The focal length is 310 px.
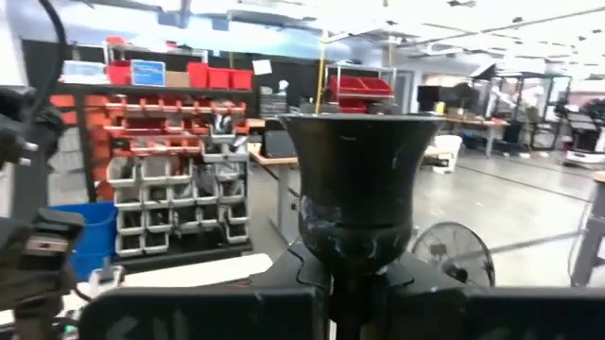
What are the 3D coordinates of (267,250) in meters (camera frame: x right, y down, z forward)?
(-0.296, 0.622, 2.444)

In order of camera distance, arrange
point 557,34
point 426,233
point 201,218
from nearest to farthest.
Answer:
point 426,233 → point 201,218 → point 557,34

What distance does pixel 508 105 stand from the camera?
5.342m

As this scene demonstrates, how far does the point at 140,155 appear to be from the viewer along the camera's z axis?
194.0 centimetres

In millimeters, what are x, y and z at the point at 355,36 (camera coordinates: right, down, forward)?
(935, -2467, 5545)

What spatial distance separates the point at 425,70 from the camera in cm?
559.1

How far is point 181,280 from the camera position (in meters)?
0.612

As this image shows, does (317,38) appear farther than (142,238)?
Yes

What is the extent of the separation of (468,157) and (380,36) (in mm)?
2807

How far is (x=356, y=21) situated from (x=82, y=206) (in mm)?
4678

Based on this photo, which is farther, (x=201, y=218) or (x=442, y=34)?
(x=442, y=34)

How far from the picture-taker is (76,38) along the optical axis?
423.8cm

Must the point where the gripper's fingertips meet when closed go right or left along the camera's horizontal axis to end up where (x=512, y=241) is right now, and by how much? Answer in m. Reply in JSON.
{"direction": "right", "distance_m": 1.830}

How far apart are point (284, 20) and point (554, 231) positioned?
467.6cm

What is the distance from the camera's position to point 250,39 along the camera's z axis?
5043 millimetres

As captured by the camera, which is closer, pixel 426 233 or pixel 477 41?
pixel 426 233

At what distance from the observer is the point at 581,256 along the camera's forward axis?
6.545 feet

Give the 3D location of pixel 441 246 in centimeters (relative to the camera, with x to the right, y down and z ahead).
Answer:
(74.4, 40.3, 165.5)

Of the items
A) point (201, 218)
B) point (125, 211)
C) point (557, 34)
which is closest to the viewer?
point (125, 211)

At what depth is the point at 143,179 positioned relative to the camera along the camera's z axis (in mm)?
1941

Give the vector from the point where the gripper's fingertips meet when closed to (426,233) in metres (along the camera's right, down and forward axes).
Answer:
(0.647, 0.310, 1.535)

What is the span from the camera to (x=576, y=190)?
408.7cm

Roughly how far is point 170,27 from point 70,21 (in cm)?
127.7

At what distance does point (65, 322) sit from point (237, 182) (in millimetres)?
1741

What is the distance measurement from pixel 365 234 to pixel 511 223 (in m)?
3.710

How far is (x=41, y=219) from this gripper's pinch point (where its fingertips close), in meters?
0.274

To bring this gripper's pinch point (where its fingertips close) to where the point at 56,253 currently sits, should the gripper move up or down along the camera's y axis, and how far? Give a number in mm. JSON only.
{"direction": "down", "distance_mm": 50}
